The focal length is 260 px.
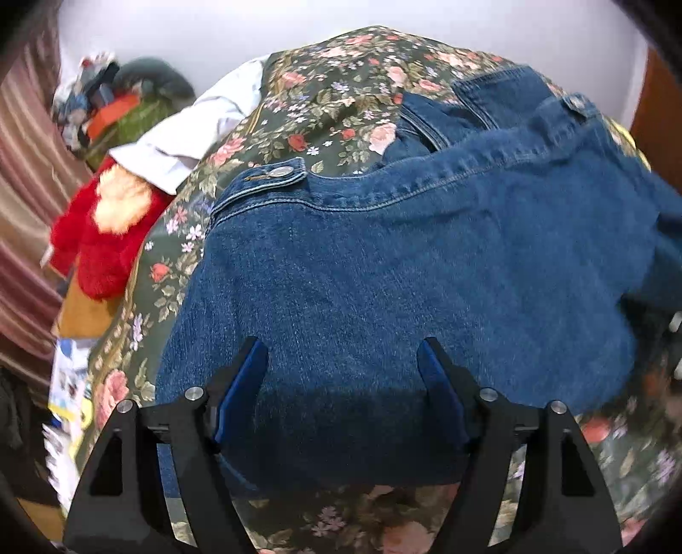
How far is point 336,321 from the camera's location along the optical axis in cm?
12.3

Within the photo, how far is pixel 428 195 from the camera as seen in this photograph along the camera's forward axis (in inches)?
6.65

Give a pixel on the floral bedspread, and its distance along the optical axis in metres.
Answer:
[324, 90], 0.328 metres

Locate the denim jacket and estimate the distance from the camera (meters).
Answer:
[405,264], 0.143 meters

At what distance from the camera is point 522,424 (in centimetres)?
5.5

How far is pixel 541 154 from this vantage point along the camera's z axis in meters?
0.169

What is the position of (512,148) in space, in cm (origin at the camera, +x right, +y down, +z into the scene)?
(14.9, -10.9, 17.3)

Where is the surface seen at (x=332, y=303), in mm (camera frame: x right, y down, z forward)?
(-4, 14, 128)

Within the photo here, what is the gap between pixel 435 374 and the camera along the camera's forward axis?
3.51 inches

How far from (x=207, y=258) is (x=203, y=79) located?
4.887ft

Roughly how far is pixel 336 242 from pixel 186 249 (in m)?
0.131

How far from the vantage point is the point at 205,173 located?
0.761 feet

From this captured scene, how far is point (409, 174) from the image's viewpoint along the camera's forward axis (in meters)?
0.180

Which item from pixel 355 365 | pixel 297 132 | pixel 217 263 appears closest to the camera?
pixel 355 365

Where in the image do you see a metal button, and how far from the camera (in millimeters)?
(279,171), 160 millimeters

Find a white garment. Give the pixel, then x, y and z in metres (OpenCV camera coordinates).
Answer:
(200, 124), at (-0.240, -0.256, 0.345)

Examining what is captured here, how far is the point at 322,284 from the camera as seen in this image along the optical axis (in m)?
0.133

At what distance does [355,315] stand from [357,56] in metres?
0.497

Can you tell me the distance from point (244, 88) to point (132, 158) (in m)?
0.267

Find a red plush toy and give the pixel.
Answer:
[102, 239]

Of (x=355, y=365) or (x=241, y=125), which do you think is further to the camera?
(x=241, y=125)

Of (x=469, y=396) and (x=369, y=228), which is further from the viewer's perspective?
(x=369, y=228)
